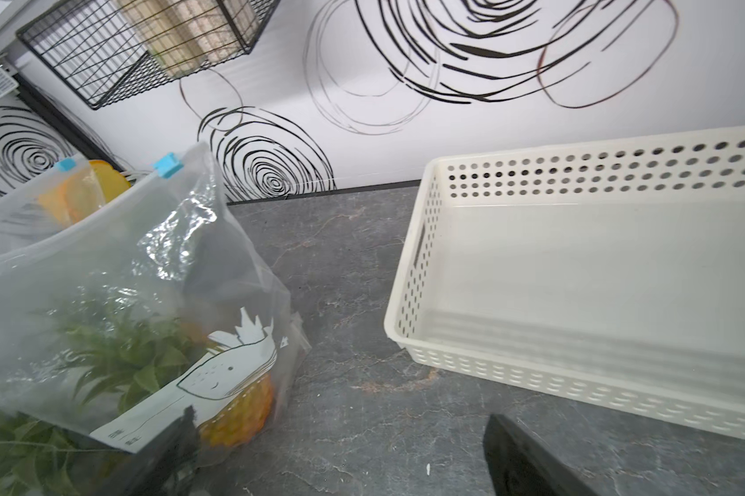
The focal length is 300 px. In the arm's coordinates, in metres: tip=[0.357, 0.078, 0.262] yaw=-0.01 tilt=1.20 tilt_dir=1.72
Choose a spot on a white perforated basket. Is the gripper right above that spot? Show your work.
White perforated basket: pixel (586, 278)
Where the gripper would land: (448, 495)
Offset right in the picture ≈ 0.186 m
Offset up in the picture ≈ 0.176 m
Picture right, in the arm's axes = (cos(yaw), sin(yaw)) = (cos(-0.01), sin(-0.01)) = (1.000, -0.010)
Picture up, in the arm's axes = (-sin(yaw), cos(yaw)) = (0.010, 1.000)
Move = offset right × picture right + offset up × picture up = 0.186 × (1.000, -0.010) + 0.176 × (0.010, 1.000) = (0.188, 0.174) m
Target = tip + move = (0.357, 0.078) + (0.188, 0.174) = (0.545, 0.252) m
Length of the move = √(0.188² + 0.174²) = 0.256 m
Lined up (within 0.02 m)? 0.256 ≥ 0.02, so no
